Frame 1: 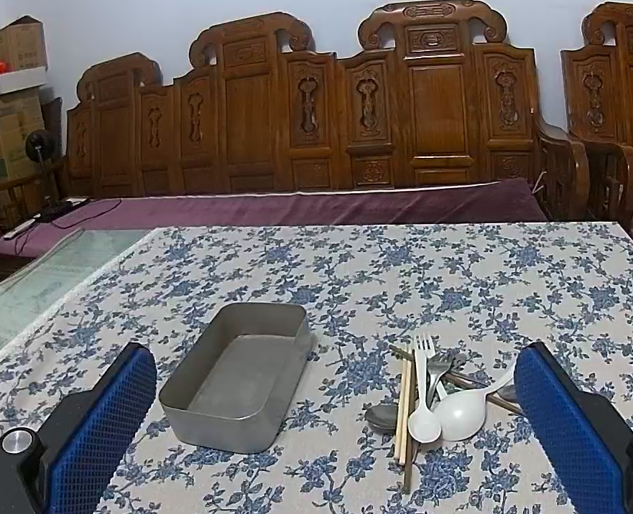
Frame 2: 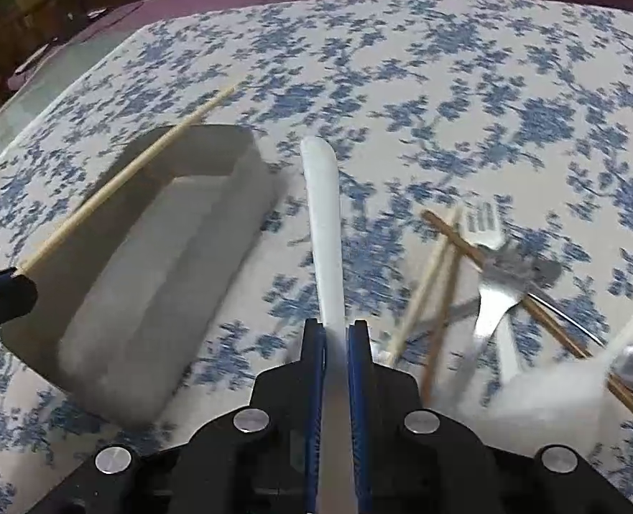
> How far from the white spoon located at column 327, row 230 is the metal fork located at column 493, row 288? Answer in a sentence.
The distance of the metal fork located at column 493, row 288 from the white spoon located at column 327, row 230 is about 12.9cm.
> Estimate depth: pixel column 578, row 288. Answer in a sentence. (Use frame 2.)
The image puts pixel column 578, row 288 at a depth of 21.8cm.
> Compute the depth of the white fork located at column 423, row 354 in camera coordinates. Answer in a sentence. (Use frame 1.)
The white fork located at column 423, row 354 sits 50.6cm from the camera.
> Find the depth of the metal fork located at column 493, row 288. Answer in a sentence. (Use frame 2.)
Seen from the camera, the metal fork located at column 493, row 288 lies at a depth of 21.9cm.
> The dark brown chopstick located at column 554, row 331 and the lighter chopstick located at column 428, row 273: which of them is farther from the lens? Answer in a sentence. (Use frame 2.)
Seen from the camera, of the dark brown chopstick located at column 554, row 331 and the lighter chopstick located at column 428, row 273 the further one is the lighter chopstick.
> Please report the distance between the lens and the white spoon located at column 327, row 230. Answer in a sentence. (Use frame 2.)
The camera sees the white spoon located at column 327, row 230 at a depth of 12.9cm.
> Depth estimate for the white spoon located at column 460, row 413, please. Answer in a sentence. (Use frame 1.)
The white spoon located at column 460, row 413 sits 40.4cm from the camera.
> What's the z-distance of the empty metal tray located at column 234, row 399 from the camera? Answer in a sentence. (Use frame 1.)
The empty metal tray located at column 234, row 399 lies at roughly 49.6cm from the camera.
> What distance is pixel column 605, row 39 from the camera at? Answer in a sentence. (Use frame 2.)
The camera's distance to pixel column 605, row 39 comes out to 36.7cm.
